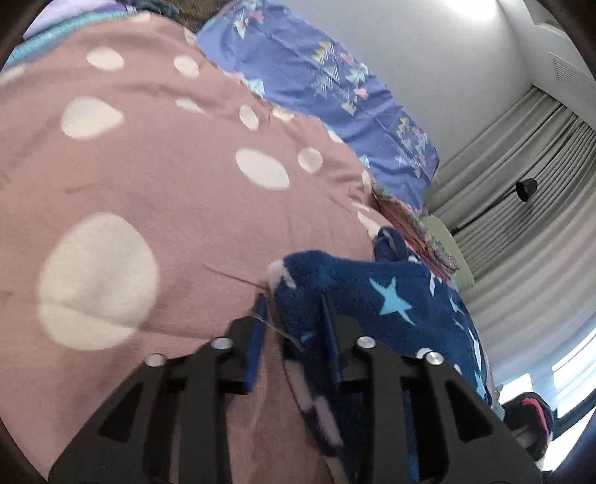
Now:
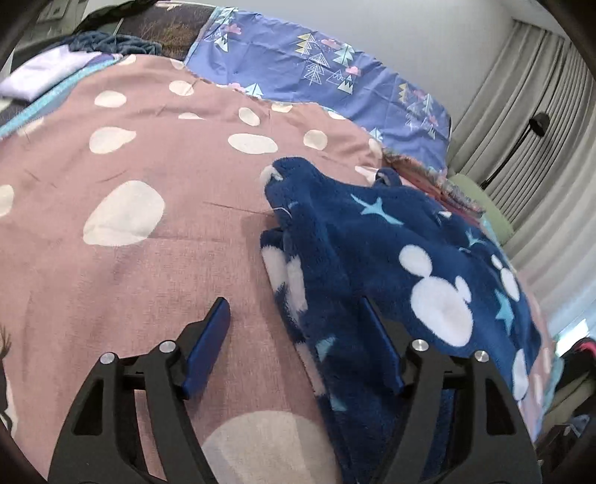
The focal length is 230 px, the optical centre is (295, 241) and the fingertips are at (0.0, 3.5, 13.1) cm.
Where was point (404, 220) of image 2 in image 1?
[412, 303]
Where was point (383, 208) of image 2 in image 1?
[396, 291]
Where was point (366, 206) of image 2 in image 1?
[384, 295]
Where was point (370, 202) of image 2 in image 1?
[386, 284]
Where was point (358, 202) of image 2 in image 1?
[376, 288]
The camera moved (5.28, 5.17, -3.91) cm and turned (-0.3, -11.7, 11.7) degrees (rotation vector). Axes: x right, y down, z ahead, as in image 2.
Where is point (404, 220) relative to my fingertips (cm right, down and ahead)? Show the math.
In image 1: (412, 303)
Lens distortion: too large to triangulate
Depth ≈ 19.4 cm
Right of the camera ≈ 10.0 cm
Down from the camera ≈ -1.9 cm
From the fingertips = (right, down, depth) - fingertips = (10.0, -1.9, 19.4) - (0.0, 3.5, 13.1) = (10.0, -5.4, 6.3) cm
Between the fingers? no
